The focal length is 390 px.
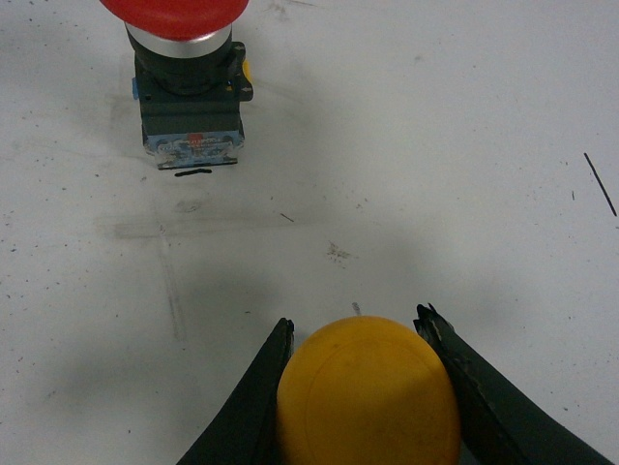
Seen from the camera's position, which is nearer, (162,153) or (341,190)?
(162,153)

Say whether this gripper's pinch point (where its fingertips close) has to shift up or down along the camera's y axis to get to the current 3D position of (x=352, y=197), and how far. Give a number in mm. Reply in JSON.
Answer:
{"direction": "up", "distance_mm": 40}

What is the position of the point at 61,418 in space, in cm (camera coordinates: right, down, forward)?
(-7.9, 5.8, 12.2)

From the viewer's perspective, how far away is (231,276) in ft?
0.482

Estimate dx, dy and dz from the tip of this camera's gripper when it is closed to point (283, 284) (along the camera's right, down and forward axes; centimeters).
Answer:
(-1.8, -0.4, 5.0)

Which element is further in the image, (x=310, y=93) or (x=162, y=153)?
(x=310, y=93)

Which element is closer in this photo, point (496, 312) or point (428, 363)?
point (428, 363)

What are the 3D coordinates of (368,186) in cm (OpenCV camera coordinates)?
(2.6, -2.3, 17.3)

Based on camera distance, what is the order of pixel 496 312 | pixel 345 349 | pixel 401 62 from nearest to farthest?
1. pixel 345 349
2. pixel 496 312
3. pixel 401 62

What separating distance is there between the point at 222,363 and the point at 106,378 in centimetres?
3.8

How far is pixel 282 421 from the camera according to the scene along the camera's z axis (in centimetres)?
7.1

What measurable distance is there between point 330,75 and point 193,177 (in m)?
0.086

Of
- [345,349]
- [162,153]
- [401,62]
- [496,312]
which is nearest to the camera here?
[345,349]

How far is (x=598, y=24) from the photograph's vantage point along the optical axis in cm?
25.1

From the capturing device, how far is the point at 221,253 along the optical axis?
0.149 meters

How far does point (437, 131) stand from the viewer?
0.191m

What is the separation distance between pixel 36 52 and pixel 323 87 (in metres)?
0.125

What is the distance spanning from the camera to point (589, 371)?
0.542ft

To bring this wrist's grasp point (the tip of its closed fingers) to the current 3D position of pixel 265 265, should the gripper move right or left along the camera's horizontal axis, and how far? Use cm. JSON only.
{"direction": "left", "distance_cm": 2.5}

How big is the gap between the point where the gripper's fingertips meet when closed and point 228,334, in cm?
5.6

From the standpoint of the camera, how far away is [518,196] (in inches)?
7.44

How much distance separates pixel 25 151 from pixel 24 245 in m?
0.039

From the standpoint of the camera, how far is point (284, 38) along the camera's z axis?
0.192m

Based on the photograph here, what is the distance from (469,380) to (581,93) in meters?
0.226

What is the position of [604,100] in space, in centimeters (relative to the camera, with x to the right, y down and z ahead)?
(17.5, -8.1, 22.7)

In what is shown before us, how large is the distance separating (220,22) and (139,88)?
40mm

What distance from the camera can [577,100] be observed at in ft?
0.728
